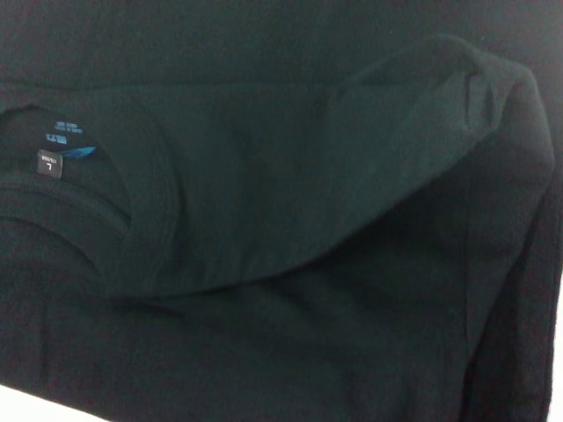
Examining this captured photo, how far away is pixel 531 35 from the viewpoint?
0.245m

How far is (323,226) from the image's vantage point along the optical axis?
0.813 ft

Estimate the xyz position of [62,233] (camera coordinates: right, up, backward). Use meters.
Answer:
(-0.123, -0.012, -0.295)

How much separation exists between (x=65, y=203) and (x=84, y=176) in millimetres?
18

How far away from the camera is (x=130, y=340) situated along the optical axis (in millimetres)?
258

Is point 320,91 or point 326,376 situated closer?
point 326,376

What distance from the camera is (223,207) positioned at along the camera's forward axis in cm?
27.1

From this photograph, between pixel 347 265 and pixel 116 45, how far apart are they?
0.209m

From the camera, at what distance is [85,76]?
0.335 meters

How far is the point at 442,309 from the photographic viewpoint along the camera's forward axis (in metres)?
0.219

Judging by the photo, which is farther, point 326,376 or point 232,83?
point 232,83

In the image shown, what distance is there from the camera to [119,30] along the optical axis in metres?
0.340

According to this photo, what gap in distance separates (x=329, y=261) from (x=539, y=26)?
144mm

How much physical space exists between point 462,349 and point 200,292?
0.122m

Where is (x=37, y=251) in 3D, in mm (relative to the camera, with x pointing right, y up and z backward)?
(-138, -21, -298)

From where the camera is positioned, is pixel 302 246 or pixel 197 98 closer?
pixel 302 246

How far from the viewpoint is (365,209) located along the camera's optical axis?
24.2 cm
